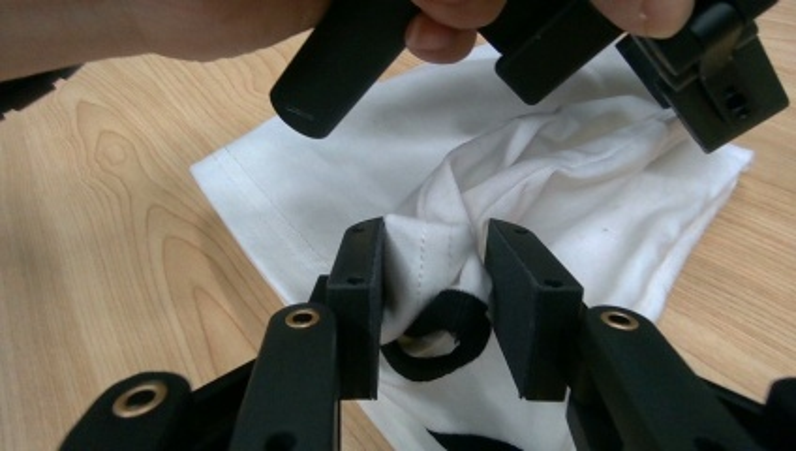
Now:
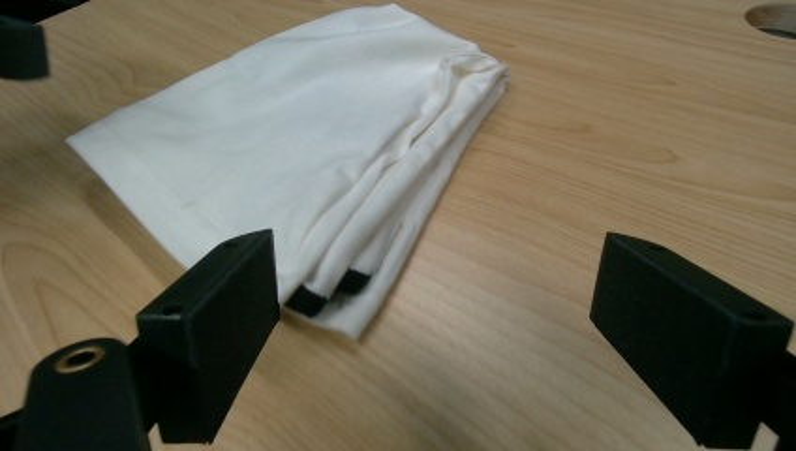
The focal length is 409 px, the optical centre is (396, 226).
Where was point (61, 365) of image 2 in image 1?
on the gripper
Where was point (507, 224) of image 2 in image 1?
[766, 329]
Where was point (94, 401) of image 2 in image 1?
on the gripper
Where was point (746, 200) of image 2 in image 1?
out of view
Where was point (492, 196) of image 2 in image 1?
[738, 283]
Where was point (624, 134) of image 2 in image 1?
out of view
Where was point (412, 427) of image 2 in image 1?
out of view
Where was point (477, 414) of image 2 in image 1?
out of view
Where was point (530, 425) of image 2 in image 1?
out of view
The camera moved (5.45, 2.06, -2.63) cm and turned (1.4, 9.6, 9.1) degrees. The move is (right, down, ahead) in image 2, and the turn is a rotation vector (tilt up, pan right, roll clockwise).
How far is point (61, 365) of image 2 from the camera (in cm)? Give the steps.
Match in image 1: it moves with the camera, so can't triangulate
Estimated depth ≈ 5.8 cm
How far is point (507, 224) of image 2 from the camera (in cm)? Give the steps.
Match in image 1: (766, 329)
Lens distortion: small
Corrected for the turn = (766, 329) rotated by (-1.4, -9.6, -9.1) degrees = (669, 278)
Disparity in x = 669 - 507 = 162 px
Pixels from centre = 669 - 396 = 273 px
Depth = (focal length · move right - pixels from centre · move ahead) / disparity = (409 · 5.45 - 273 · (-2.63)) / 162 = (2229.05 - (-717.99)) / 162 = 2947.04 / 162 = 18.2 cm
